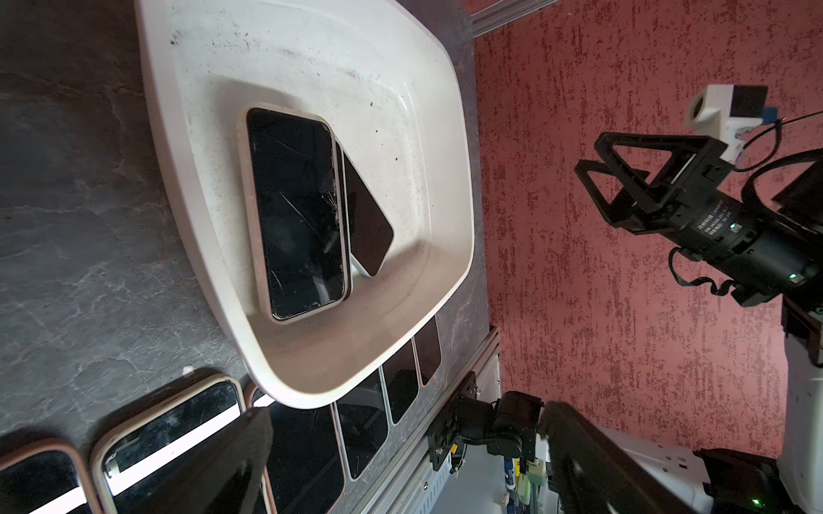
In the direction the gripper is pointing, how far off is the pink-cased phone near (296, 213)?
Roughly 159 millimetres.
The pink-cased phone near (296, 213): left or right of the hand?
Left.
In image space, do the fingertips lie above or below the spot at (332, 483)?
Above.
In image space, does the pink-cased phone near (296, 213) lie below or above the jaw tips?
Above.
